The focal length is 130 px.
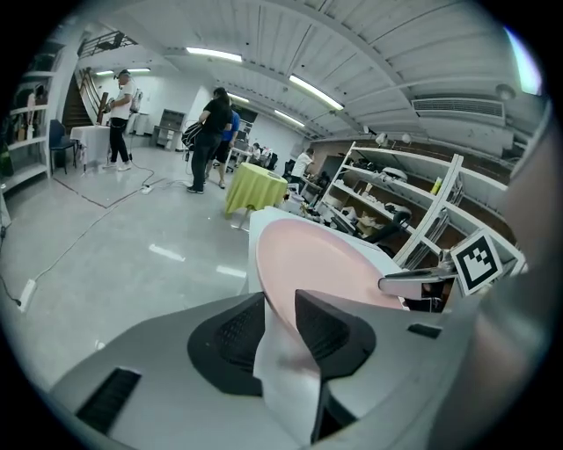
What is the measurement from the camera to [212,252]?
1.149 meters

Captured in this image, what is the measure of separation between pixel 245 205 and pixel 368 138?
11.887 feet

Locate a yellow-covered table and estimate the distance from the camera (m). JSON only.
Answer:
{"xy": [255, 188], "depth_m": 1.334}

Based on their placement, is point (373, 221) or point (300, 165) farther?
point (300, 165)

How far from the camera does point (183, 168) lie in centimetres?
252.7

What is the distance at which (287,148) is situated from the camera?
5.546 meters

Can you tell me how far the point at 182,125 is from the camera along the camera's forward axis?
3.142 m

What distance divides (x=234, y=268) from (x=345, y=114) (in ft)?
14.041

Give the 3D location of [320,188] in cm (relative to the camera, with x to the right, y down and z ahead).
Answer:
(120.1, -108.7, 387.5)

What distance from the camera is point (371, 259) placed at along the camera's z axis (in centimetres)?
37.6

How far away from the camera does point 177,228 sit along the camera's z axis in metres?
1.149

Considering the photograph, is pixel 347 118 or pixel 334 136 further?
pixel 334 136

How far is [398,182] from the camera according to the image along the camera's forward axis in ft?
4.394

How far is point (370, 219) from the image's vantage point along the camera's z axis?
5.595 feet

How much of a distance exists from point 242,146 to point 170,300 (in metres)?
3.742

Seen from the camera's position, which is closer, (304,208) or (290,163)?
(304,208)

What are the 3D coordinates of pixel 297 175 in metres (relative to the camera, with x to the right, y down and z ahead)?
(0.441, -1.294, 3.377)

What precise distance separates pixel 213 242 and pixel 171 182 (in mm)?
1537

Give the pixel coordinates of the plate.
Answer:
(321, 264)
